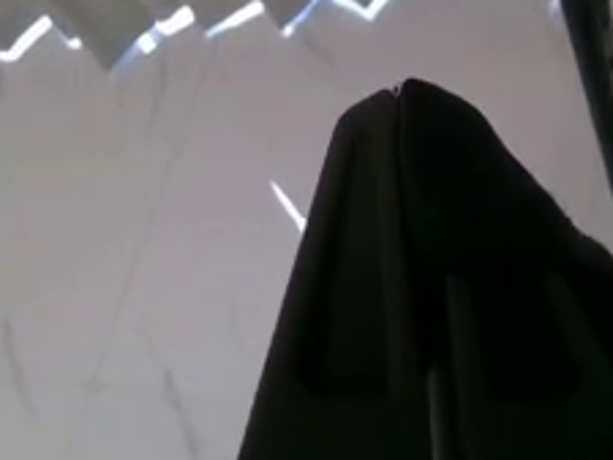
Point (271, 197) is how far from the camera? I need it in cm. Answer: 155.4 centimetres
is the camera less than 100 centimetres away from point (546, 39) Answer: no
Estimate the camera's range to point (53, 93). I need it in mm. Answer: 1889 millimetres
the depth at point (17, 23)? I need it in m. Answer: 1.981 metres
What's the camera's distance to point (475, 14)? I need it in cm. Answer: 156.0 centimetres
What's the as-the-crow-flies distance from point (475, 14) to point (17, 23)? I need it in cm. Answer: 104.9 centimetres
